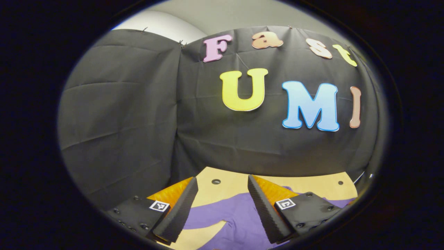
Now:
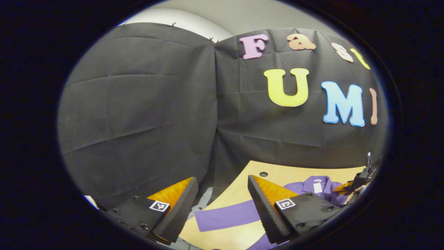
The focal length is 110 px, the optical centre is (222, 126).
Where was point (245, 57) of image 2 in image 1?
[205, 59]
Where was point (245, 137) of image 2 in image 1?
[201, 142]
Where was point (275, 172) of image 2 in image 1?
[230, 179]
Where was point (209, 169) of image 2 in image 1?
[172, 174]
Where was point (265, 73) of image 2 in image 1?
[221, 75]
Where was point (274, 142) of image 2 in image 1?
[228, 149]
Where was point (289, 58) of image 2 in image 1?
[250, 58]
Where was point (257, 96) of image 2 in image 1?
[212, 100]
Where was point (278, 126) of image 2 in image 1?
[232, 132]
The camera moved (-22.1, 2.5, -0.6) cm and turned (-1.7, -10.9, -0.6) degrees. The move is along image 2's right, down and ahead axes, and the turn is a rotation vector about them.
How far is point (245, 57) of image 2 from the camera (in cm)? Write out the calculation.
In image 1: (205, 59)
Lens distortion: too large to triangulate
Depth by eye ≈ 91.7 cm
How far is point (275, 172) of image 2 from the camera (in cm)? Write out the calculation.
In image 1: (230, 179)
Lens distortion: too large to triangulate
Depth by eye ≈ 64.3 cm
